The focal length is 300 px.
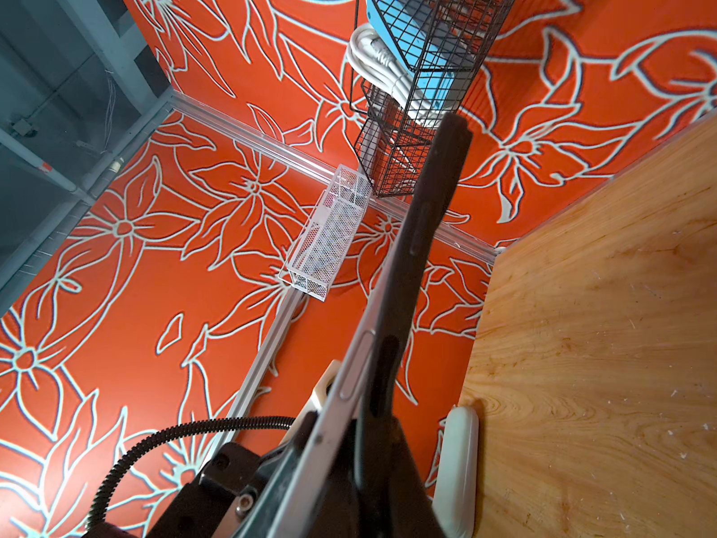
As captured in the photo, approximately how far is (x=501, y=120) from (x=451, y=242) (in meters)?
0.37

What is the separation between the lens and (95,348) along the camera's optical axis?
0.66 meters

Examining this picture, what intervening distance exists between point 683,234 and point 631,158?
19.5 centimetres

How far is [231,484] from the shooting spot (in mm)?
153

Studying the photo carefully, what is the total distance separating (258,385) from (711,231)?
2.415 ft

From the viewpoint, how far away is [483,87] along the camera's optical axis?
44.7cm

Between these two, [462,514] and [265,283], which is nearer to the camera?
[462,514]

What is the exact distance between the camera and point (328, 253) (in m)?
0.61

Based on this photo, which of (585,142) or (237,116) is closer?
(585,142)

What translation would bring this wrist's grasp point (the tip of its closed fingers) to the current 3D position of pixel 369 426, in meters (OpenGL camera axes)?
(-0.003, 0.013, 0.022)

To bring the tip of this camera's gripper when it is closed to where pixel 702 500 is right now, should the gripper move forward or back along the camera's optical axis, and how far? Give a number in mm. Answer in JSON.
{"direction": "forward", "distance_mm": 114}

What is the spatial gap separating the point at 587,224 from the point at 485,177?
0.682 ft

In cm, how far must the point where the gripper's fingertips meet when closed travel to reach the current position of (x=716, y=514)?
28.9

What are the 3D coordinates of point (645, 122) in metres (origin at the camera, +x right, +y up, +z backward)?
(0.391, 0.186, -0.383)

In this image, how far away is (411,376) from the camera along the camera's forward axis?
71.1 cm

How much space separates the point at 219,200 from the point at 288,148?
21.6 centimetres

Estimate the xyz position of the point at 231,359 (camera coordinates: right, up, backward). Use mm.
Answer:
(-276, -185, -681)

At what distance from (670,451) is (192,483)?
35.5 cm

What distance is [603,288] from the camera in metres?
0.37

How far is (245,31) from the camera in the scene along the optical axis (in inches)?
21.63

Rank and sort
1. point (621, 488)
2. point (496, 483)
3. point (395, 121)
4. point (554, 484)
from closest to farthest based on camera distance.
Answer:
point (621, 488) < point (554, 484) < point (496, 483) < point (395, 121)

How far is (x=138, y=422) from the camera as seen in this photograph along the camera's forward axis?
632 millimetres

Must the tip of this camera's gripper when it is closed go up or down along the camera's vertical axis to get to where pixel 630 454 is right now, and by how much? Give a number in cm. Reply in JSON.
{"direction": "down", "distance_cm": 11.2}

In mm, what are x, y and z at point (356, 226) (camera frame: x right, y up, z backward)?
(-4, 90, -674)

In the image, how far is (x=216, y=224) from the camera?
76.0 centimetres

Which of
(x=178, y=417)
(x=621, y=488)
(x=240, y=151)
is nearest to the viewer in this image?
(x=621, y=488)

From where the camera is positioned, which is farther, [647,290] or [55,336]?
[55,336]
